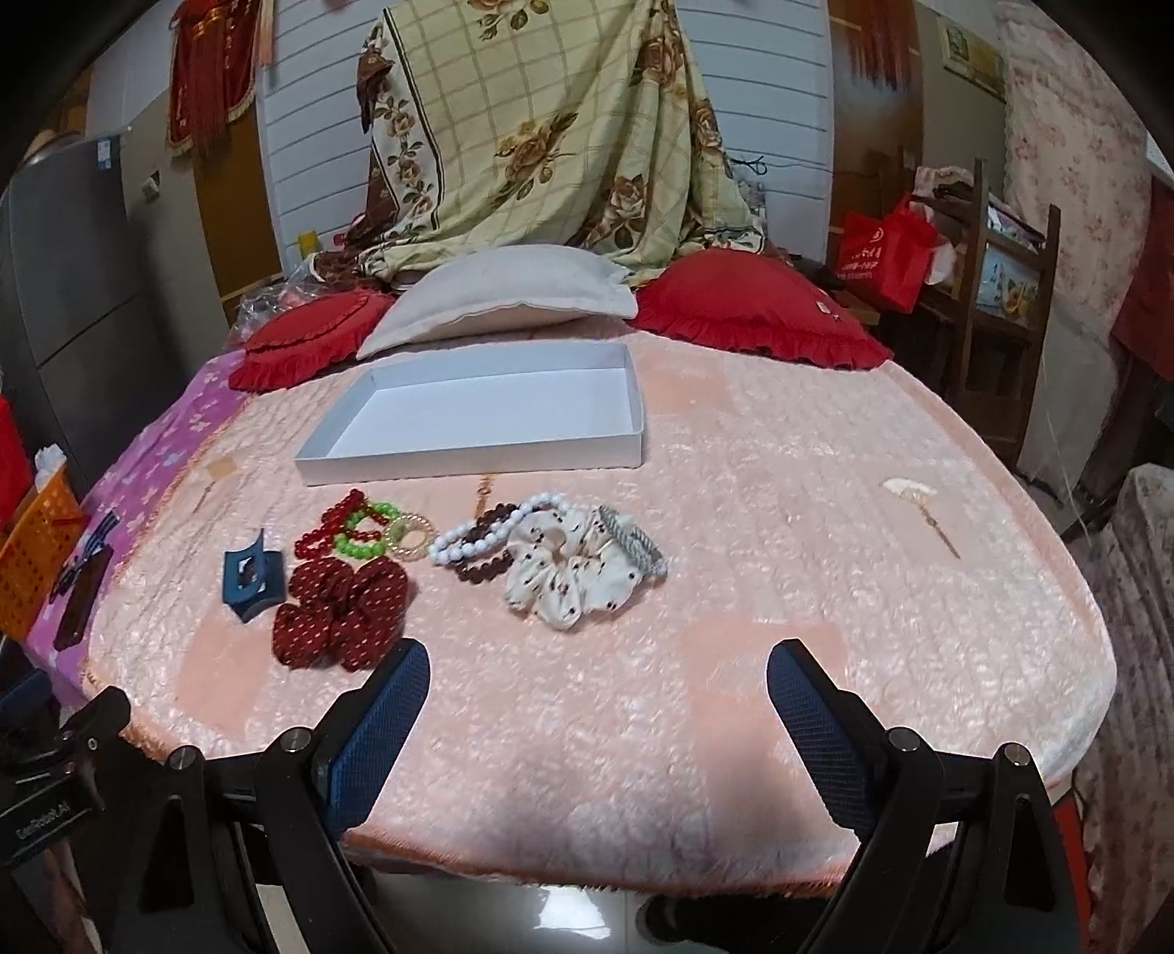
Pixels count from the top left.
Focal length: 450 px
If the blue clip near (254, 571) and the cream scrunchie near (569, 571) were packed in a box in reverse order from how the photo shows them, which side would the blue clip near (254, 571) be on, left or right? Right
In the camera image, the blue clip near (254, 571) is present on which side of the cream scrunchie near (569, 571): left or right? Left
